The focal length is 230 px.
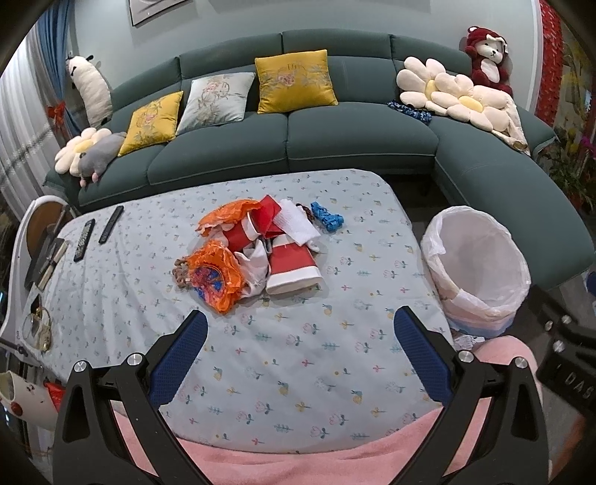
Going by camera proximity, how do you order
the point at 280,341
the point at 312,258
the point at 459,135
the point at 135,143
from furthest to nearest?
the point at 135,143
the point at 459,135
the point at 312,258
the point at 280,341

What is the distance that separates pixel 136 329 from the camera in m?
0.320

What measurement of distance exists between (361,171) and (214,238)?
1.311 ft

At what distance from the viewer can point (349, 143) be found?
86.8 centimetres

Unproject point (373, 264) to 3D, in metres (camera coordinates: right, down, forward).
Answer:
(0.128, 0.038, 0.377)

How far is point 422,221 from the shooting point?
1026mm

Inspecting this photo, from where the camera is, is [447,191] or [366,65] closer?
[447,191]

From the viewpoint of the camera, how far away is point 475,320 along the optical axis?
0.907 feet

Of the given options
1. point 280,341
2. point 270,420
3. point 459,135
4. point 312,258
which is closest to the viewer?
point 270,420

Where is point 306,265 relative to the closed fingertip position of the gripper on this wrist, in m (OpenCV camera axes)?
(0.012, 0.001, 0.220)

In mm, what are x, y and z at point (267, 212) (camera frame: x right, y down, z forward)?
(-53, -51, 381)

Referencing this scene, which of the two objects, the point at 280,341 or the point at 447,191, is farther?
the point at 447,191

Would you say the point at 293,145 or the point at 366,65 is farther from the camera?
the point at 366,65

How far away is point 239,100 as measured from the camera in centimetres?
103.3

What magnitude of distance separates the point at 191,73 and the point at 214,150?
0.835m

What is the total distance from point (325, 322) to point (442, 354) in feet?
0.862

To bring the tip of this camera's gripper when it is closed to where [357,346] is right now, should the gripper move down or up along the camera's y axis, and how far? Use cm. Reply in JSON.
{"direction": "down", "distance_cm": 11.0}

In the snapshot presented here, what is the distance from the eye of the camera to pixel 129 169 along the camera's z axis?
3.075 ft

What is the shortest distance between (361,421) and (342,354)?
101mm

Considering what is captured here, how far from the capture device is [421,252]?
0.380 metres

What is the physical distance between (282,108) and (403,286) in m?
1.113

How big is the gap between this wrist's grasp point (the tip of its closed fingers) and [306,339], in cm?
20.2

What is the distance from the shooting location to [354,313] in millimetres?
323

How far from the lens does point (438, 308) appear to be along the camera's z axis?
305mm

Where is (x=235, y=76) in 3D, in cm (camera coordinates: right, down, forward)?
(-36.7, -95.7, 103.6)

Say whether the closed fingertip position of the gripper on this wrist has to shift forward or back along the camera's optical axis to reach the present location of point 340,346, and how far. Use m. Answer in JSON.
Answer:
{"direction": "forward", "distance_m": 0.161}

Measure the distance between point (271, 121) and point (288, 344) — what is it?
1014 millimetres
